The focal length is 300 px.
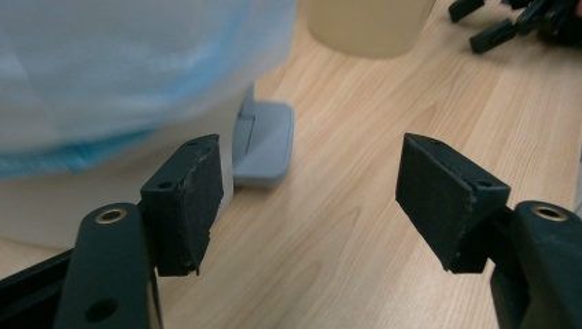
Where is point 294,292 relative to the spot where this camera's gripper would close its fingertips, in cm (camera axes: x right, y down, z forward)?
(-0.8, 7.1, 5.9)

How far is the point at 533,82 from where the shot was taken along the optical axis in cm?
31.7

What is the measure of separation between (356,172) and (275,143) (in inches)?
2.74

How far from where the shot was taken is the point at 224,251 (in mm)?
182

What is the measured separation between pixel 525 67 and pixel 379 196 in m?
0.270

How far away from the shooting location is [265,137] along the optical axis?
7.90 inches

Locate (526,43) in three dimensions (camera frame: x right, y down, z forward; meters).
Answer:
(0.296, -0.153, 0.372)

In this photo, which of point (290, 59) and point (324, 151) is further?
point (290, 59)

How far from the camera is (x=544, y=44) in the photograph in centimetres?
37.3

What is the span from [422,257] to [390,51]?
22.4 cm

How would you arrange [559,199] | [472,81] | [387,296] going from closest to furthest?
1. [387,296]
2. [559,199]
3. [472,81]

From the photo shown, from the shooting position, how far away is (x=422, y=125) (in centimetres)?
26.3

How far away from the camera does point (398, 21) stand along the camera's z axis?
0.291 metres

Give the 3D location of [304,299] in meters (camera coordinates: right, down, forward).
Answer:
(0.007, 0.076, 0.168)

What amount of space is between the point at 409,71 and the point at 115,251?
12.74 inches

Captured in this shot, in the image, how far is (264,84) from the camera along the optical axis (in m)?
0.286

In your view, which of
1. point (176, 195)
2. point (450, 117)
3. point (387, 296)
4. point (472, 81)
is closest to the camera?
point (176, 195)

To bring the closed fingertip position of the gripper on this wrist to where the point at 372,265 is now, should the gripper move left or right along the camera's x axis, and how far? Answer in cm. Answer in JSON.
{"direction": "right", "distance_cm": 4.0}

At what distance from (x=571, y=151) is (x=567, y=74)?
13.5 cm

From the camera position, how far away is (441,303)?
170 millimetres

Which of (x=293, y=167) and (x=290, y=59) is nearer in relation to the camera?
(x=293, y=167)

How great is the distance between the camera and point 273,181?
0.185m

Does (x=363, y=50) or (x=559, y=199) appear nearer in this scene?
(x=559, y=199)

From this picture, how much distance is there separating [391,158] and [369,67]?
0.124 m

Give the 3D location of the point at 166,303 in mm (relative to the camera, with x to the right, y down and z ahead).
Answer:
(-68, 76, 162)

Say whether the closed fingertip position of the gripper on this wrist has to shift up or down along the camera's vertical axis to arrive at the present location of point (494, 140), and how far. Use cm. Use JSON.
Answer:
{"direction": "up", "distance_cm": 2.3}

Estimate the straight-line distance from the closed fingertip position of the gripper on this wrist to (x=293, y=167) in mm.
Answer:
114
